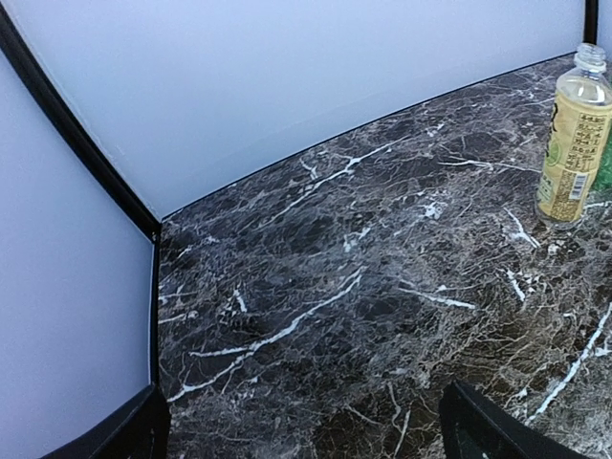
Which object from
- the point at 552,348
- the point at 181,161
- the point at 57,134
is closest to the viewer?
the point at 552,348

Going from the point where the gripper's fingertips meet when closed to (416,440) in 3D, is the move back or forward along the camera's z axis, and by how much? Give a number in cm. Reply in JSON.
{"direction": "forward", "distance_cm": 13.9}

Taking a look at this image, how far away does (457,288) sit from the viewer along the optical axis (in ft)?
1.026

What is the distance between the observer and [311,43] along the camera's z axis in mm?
475

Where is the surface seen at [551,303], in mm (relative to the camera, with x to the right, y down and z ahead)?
(257, 74, 258)

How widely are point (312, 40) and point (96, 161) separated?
0.413m

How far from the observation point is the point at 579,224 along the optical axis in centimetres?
29.5

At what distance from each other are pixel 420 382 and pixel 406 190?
0.254 m

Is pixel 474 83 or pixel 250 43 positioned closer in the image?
pixel 250 43

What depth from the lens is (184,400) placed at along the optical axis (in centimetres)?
32.9

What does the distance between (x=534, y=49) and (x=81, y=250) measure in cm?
98.1

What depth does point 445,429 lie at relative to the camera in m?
0.086

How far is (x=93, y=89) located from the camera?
426 millimetres

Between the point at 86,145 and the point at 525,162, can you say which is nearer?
the point at 525,162

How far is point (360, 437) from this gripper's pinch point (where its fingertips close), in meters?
0.213

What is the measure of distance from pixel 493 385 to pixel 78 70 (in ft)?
2.214

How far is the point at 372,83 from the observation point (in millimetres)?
545

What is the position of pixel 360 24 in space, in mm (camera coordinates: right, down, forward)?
(103, -344, 467)

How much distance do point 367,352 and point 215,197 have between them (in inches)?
15.13

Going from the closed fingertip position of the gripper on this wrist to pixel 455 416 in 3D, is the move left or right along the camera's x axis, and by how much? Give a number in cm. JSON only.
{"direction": "right", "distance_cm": 4.5}

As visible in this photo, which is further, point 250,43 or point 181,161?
point 181,161

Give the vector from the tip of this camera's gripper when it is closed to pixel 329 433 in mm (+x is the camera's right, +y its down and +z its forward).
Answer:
(26, 133, 169)

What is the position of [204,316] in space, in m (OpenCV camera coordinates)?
(-0.121, 0.111, 0.400)

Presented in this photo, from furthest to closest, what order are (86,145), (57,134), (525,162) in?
(86,145), (57,134), (525,162)

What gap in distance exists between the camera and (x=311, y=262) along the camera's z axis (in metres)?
0.403

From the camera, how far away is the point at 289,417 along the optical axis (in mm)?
284

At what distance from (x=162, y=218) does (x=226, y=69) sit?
320 mm
